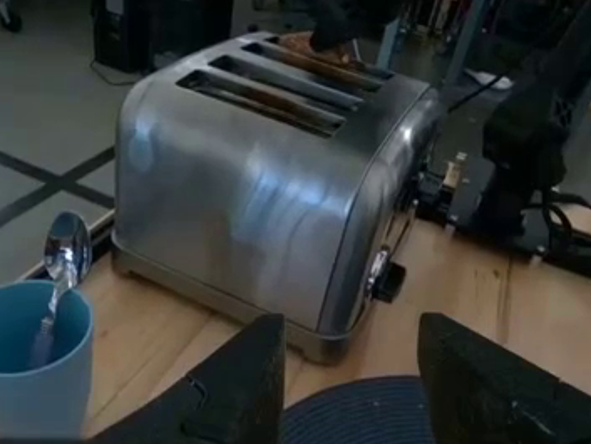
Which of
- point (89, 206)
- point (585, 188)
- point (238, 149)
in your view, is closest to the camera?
point (238, 149)

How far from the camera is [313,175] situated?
1.321 ft

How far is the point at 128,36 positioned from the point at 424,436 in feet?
9.748

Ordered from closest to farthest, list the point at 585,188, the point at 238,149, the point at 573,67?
the point at 238,149 < the point at 573,67 < the point at 585,188

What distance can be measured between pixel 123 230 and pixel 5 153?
2.078 m

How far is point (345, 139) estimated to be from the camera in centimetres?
41.6

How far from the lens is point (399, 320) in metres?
0.533

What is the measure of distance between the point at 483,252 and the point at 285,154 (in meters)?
0.352

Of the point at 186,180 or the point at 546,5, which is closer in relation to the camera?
the point at 186,180

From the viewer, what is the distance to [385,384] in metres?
0.459

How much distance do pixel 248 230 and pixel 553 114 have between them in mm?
361

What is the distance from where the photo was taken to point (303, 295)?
0.442m

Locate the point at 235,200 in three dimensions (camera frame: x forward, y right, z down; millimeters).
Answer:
(430, -47, -17)

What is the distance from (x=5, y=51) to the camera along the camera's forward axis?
3084 mm

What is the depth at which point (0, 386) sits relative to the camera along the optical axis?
0.985 ft

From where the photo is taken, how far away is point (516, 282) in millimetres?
617

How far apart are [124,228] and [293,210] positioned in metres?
0.175

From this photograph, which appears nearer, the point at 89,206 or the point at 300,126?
the point at 300,126

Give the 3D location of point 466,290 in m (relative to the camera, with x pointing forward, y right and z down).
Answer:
(0.590, 0.189, 0.076)

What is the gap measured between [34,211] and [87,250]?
5.998ft

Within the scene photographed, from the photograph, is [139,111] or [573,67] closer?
[139,111]

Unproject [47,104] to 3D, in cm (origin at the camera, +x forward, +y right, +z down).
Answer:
(266.6, -119.2, -56.3)

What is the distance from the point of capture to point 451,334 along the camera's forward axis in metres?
0.092
